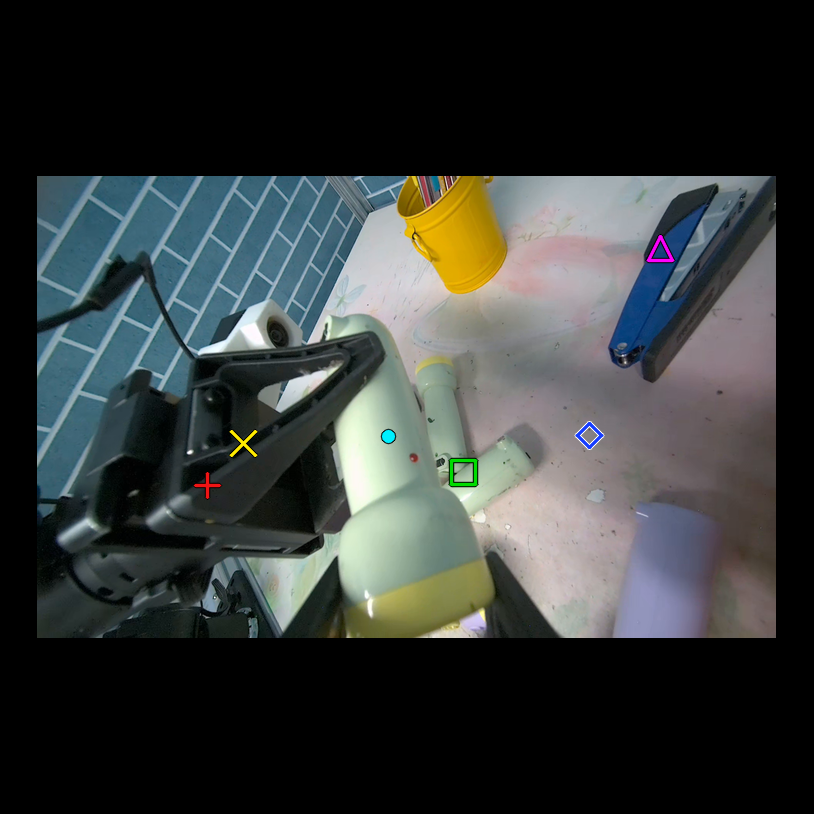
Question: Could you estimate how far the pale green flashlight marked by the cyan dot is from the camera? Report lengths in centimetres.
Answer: Depth: 8.5 cm.

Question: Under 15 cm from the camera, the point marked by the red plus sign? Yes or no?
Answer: yes

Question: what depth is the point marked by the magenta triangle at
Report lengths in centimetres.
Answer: Around 21.1 cm.

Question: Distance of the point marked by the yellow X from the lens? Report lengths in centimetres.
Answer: I'd say 7.9 cm.

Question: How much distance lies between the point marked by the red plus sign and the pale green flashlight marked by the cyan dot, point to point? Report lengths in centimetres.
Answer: Around 5.4 cm.

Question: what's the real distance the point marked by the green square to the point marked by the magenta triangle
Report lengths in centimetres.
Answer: Best guess: 23.5 cm.

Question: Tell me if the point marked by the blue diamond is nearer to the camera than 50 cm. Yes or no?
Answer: yes

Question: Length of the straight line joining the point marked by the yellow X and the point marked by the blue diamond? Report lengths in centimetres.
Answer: approx 24.8 cm

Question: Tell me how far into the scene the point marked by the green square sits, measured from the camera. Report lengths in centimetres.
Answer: The camera is 23.5 cm from the point marked by the green square.

